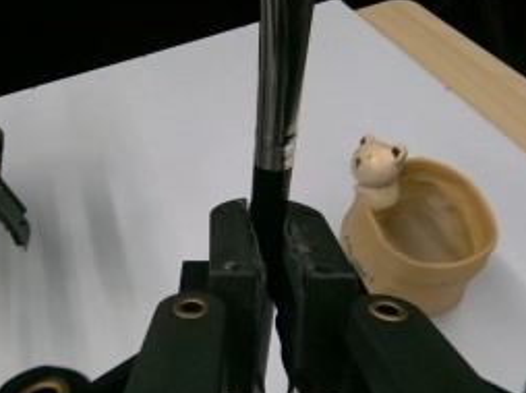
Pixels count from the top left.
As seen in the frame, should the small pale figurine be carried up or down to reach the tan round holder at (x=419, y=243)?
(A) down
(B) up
A

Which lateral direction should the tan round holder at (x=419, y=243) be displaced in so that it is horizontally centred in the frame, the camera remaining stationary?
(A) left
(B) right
A

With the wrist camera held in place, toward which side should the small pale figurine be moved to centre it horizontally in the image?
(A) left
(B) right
A

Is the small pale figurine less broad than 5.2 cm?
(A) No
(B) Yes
B

